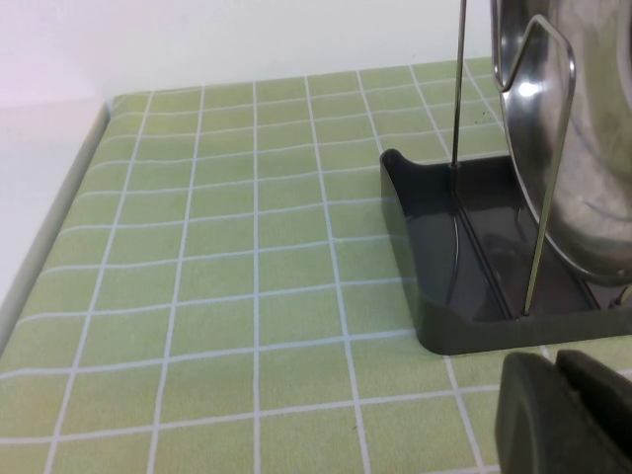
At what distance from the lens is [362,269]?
378 millimetres

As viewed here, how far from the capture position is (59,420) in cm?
30.8

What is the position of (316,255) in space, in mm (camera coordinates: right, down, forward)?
(3, 7, 392)

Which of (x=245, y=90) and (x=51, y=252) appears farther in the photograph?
(x=245, y=90)

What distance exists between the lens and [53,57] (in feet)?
1.945

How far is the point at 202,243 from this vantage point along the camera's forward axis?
0.412m

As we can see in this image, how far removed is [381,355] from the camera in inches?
12.73

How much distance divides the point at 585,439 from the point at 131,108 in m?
0.574

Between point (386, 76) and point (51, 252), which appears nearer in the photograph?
point (51, 252)

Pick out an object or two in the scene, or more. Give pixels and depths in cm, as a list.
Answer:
- rack [425,257]: 38.3 cm
- lid [583,128]: 34.2 cm

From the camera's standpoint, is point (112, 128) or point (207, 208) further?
point (112, 128)

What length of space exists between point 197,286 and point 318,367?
0.103 metres

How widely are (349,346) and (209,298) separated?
0.311 ft

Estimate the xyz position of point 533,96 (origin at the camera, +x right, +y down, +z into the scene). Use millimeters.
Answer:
(139, -94, 378)

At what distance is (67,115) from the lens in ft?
1.910

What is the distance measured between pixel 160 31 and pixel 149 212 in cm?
22.5

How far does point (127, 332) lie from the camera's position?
1.155ft

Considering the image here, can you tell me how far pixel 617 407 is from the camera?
8.9cm
